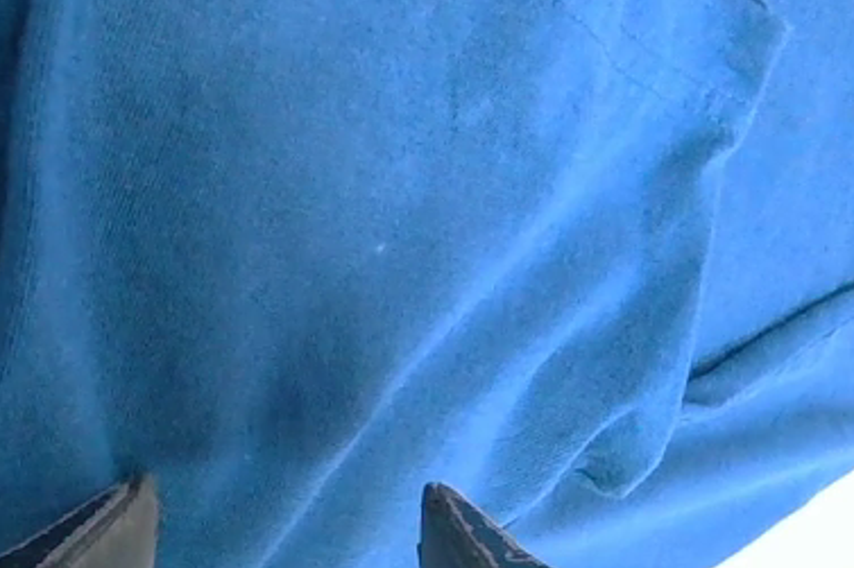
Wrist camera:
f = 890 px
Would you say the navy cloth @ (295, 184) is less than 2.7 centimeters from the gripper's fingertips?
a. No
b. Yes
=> a
